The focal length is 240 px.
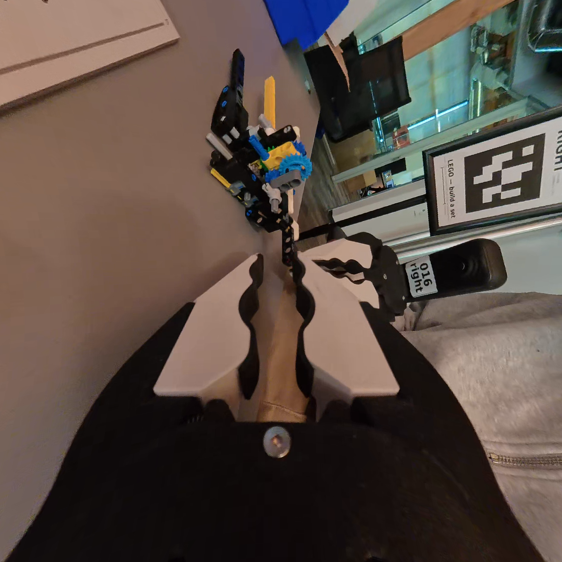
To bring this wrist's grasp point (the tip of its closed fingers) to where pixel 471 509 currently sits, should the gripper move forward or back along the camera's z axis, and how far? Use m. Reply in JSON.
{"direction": "back", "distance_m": 0.111}

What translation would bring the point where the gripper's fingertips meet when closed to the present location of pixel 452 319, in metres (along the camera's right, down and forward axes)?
(0.254, 0.072, 0.197)

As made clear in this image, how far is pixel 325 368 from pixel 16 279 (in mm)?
98

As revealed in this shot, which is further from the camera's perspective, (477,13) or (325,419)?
(477,13)

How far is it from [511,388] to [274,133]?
0.311m

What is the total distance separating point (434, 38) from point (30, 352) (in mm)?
3060

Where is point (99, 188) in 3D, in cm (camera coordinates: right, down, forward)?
(-7.5, -3.9, 9.8)

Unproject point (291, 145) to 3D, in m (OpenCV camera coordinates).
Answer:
(0.007, -0.088, 0.152)

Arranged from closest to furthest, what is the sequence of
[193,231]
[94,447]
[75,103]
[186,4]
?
[94,447], [75,103], [193,231], [186,4]

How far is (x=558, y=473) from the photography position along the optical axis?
0.585ft

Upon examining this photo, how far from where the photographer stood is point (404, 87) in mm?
1881

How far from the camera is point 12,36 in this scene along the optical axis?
8.0 centimetres

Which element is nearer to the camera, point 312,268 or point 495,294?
point 312,268

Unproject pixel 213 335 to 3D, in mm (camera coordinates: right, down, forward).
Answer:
(-23, 19, 80)

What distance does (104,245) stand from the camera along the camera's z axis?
0.313 feet

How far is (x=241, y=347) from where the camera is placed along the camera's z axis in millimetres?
76

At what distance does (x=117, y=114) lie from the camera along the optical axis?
111mm

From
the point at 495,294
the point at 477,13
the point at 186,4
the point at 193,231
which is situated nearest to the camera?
the point at 193,231

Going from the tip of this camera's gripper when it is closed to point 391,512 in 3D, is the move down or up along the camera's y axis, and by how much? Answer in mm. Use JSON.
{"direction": "down", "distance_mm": 55}

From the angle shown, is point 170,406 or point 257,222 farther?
point 257,222

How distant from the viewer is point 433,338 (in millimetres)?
283

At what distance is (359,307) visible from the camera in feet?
0.305

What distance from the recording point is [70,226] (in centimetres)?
8.7

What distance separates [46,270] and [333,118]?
2.241 m

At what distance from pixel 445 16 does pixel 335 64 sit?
947 millimetres

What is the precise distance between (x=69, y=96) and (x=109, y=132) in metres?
0.016

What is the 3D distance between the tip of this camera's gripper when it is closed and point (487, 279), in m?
0.175
